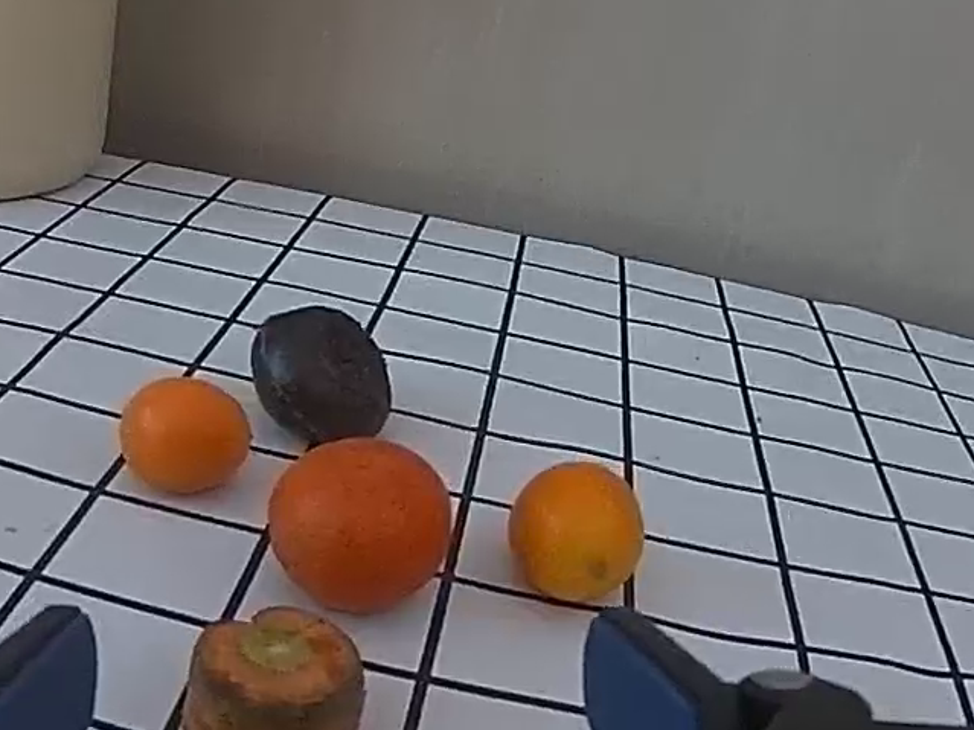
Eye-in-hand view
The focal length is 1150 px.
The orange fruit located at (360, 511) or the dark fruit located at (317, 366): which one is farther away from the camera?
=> The dark fruit
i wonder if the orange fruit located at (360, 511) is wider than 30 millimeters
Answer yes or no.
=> Yes
